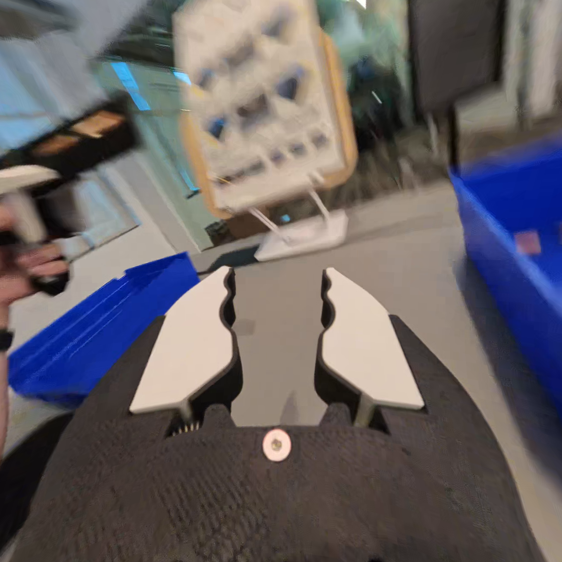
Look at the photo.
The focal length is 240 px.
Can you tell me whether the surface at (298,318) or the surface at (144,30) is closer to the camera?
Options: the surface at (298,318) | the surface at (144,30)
the surface at (298,318)
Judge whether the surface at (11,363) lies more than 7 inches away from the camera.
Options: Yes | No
Yes
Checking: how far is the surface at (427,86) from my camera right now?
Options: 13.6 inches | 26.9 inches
26.9 inches
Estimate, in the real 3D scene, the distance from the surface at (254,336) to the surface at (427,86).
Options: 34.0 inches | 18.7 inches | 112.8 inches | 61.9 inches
34.0 inches
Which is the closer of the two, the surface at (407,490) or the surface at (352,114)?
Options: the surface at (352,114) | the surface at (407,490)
the surface at (407,490)
